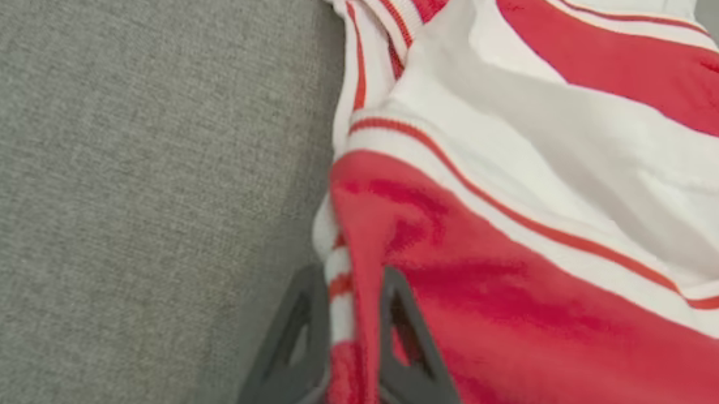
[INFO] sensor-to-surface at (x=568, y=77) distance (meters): 0.241
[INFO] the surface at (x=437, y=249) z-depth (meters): 0.144
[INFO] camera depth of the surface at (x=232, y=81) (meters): 0.181
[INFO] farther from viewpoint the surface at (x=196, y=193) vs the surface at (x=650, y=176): surface at (x=650, y=176)
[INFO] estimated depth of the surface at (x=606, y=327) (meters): 0.160
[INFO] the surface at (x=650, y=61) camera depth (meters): 0.269
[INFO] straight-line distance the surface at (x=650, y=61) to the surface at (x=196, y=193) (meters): 0.201
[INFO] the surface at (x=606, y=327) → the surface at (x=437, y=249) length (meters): 0.051
